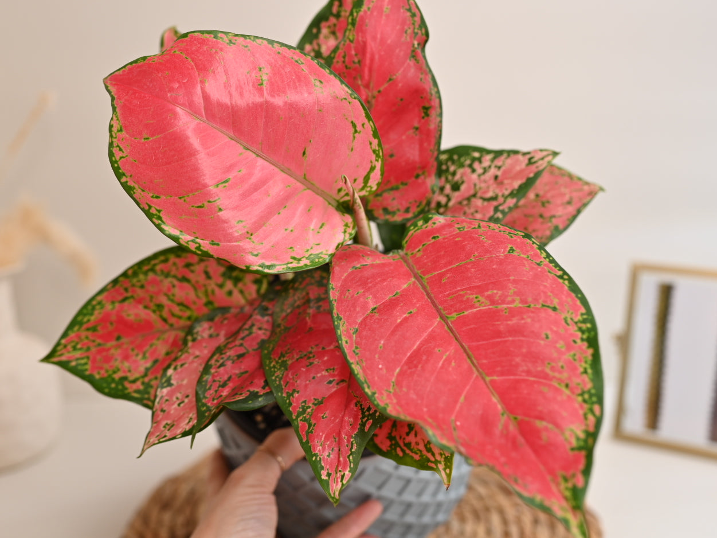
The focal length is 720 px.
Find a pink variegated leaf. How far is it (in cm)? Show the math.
Pixel: (243, 149)
Endpoints: (105, 82), (369, 195)
Apparent size = sqrt((369 - 105)^2 + (195 - 82)^2) = 287 px
Real size ≈ 12.3 cm
Depth = focal length * real size / apparent size = 720 * 12.3 / 287 = 30.9 cm
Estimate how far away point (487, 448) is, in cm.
26.1
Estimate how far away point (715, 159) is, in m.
0.725
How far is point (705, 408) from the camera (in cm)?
69.7
